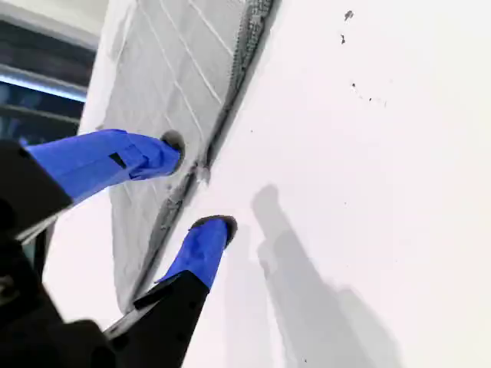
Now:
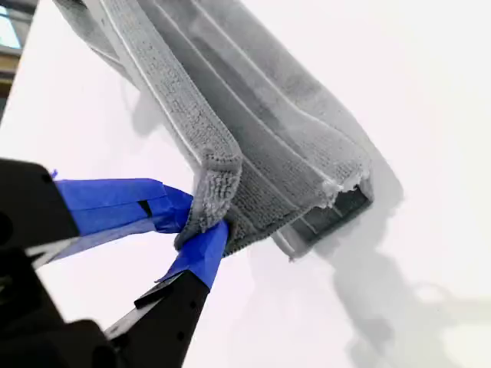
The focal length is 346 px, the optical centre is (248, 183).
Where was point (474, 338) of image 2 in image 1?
[215, 333]
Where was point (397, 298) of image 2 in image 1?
hidden
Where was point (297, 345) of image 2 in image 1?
out of view
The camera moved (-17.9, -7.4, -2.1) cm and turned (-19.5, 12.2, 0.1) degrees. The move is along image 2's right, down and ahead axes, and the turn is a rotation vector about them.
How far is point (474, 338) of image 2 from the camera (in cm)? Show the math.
In image 1: (215, 333)
Lens distortion: small
With the camera's turn undone = (215, 333) rotated by (19.5, -12.2, -0.1) degrees = (143, 210)
Shift in x = 143 - 474 = -331 px
Pixels from centre = 143 - 248 = -105 px
Depth = (focal length × move right - pixels from centre × move ahead) / shift = (346 × (-17.9) - (-105) × (-2.1)) / (-331) = (-6193.4 - 220.5) / (-331) = -6413.9 / (-331) = 19.4 cm
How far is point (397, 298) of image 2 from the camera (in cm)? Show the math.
In image 1: hidden, so can't triangulate
Depth ≈ 22.1 cm
